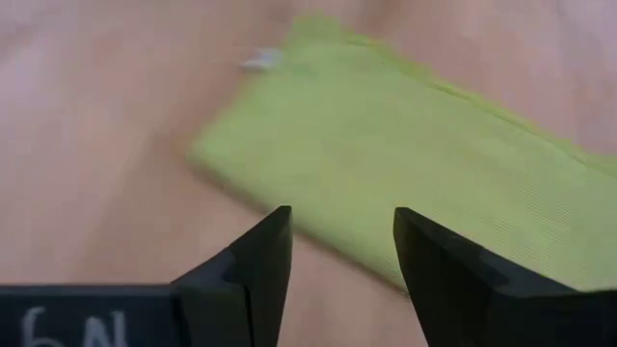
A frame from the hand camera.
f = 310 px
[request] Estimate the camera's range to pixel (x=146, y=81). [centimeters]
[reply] I'd estimate 19.4 centimeters.
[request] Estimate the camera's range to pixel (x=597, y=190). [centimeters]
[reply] Roughly 22.6 centimeters.
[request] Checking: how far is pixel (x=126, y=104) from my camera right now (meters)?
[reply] That's 0.184 meters.
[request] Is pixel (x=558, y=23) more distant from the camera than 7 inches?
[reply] Yep
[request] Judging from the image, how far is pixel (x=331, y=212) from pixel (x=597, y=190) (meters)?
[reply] About 0.204 meters, straight-line.
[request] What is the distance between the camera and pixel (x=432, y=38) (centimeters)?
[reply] Looks like 26.7 centimeters.
